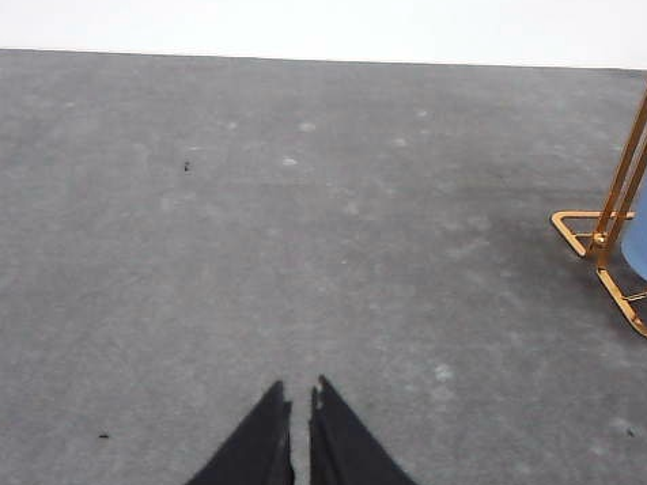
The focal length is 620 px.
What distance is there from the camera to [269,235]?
38.3 centimetres

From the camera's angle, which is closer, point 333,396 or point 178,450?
point 333,396

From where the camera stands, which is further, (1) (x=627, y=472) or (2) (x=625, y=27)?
(2) (x=625, y=27)

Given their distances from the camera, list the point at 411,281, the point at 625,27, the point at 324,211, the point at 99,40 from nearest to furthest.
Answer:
the point at 411,281 < the point at 324,211 < the point at 99,40 < the point at 625,27

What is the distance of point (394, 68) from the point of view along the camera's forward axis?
2.286 ft

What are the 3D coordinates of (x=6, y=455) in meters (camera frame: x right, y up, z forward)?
(-0.122, -0.082, 0.233)

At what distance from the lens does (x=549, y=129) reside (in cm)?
56.6

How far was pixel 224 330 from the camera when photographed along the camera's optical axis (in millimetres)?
303

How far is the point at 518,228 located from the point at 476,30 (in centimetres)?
37.9

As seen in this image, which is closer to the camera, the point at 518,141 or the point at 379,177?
the point at 379,177

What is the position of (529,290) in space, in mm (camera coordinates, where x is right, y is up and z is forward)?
(116, -27, 353)

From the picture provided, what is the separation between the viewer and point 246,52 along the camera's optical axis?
699 millimetres

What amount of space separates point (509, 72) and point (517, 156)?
24.2 centimetres

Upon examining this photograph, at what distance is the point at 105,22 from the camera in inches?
26.29

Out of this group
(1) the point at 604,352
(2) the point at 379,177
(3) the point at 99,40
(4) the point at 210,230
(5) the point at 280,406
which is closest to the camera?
(5) the point at 280,406

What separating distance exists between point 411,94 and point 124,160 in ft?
0.994

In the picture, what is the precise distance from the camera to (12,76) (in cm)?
60.0

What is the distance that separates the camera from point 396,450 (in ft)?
0.820

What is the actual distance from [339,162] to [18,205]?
0.229 meters

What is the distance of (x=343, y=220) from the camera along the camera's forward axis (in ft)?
1.326

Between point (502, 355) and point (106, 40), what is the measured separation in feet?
1.865

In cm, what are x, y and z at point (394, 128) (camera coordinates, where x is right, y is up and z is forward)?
(6.2, 10.0, 54.6)

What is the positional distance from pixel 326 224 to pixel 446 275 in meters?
0.084
